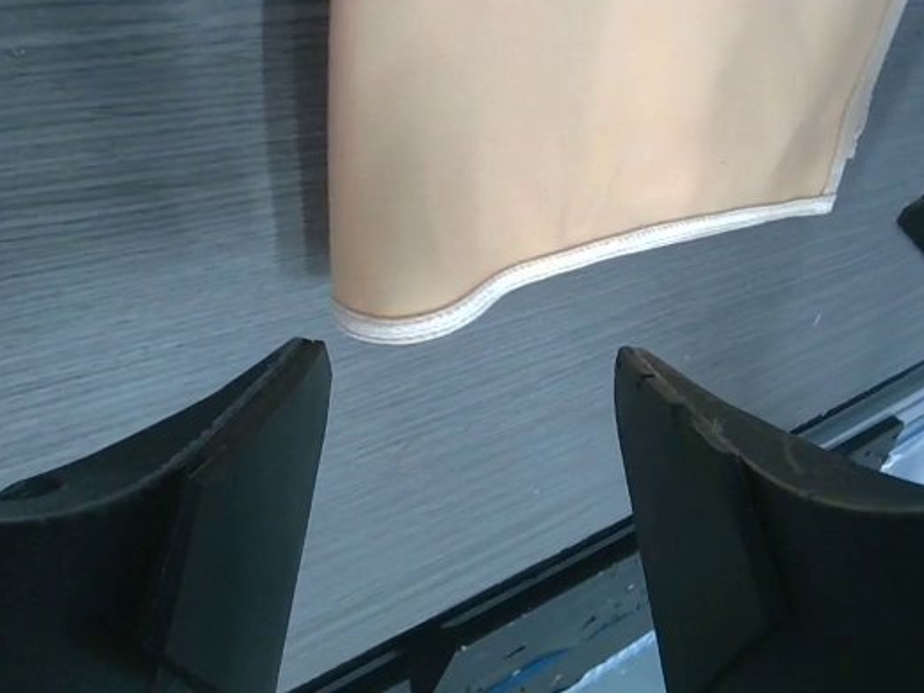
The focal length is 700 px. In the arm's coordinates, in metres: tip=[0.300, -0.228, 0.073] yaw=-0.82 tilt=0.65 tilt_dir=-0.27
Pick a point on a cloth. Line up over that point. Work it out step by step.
Cloth: pixel (611, 47)
Going straight down, the gripper lands at: (376, 263)
Gap right in the image ≈ 0.082 m
Gap up in the image ≈ 0.042 m
Image right, in the arm's axes = (cos(yaw), sin(yaw)) = (cos(-0.82), sin(-0.82)) = (0.682, -0.731)
Image up, in the arm's axes = (-sin(yaw), cos(yaw)) = (0.731, 0.682)
Move = gap right × image right + gap up × image up = 0.082 × (0.682, -0.731) + 0.042 × (0.731, 0.682) = (0.087, -0.031) m
Target = tip + move = (0.300, -0.228) + (0.087, -0.031) = (0.387, -0.259) m
Distance to move = √(0.087² + (-0.031)²) = 0.092 m
Lined up already (within 0.02 m)? 0.092 ≥ 0.02, so no
